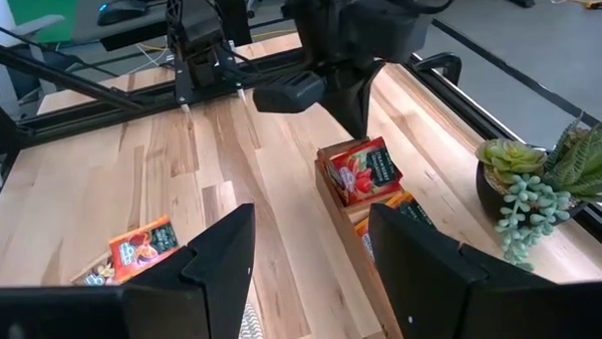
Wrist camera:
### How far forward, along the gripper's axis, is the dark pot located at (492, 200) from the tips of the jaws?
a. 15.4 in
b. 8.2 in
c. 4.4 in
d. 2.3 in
b

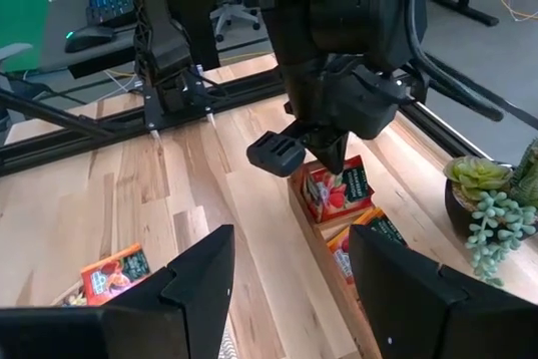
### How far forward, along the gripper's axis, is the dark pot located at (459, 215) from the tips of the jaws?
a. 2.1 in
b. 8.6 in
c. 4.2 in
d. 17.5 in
b

